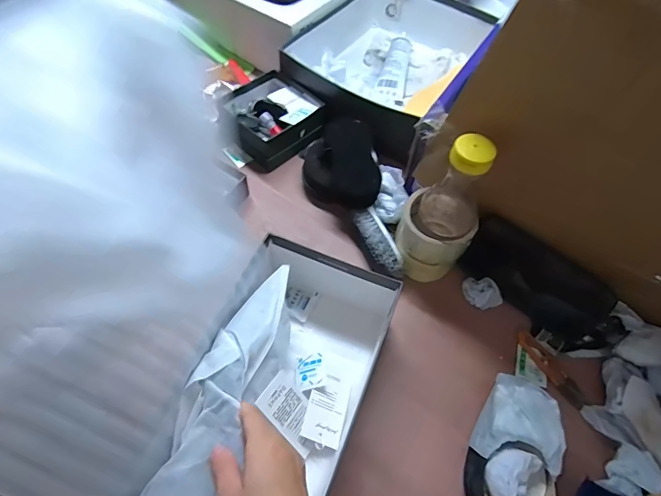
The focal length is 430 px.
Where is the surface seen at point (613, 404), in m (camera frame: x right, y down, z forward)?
(0.300, 0.165, 0.450)

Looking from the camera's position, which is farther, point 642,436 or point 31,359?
point 642,436

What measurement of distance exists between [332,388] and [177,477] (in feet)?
0.552

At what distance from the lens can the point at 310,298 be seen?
0.516 m

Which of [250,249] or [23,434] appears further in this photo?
[250,249]

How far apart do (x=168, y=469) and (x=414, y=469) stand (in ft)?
0.761

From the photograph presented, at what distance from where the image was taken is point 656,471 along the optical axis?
1.342ft

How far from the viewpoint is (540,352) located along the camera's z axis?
49.8 centimetres

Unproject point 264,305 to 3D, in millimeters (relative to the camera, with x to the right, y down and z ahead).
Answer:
(-66, 57, 425)

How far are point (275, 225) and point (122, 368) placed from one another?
0.286 m

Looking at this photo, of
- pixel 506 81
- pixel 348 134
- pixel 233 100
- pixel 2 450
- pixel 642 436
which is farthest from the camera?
pixel 233 100

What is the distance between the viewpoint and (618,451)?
16.84 inches

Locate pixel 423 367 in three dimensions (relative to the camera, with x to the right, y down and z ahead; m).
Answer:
(0.107, 0.138, 0.491)

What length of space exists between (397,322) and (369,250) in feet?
0.311

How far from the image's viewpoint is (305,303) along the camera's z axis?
512 millimetres

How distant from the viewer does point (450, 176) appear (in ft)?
1.452

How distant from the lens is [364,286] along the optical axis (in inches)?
20.41

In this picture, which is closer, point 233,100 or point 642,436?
point 642,436

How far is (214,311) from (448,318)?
28.6cm

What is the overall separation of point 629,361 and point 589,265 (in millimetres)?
115

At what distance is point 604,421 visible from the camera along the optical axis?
1.488 ft

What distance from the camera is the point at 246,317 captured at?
1.376 feet

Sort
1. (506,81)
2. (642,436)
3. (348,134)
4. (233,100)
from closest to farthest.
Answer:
(506,81), (642,436), (348,134), (233,100)
